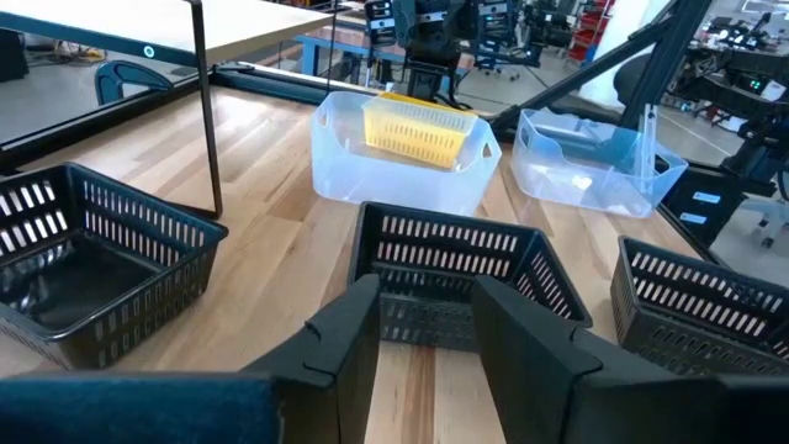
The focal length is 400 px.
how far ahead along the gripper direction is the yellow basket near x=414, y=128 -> About 445 millimeters.
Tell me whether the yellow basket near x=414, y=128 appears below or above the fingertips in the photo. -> Above.
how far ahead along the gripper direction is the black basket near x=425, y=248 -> About 217 millimeters.
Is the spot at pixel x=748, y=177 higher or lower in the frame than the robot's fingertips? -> Higher.
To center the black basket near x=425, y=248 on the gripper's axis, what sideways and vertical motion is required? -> 13 millimeters to the right, 79 millimeters down.
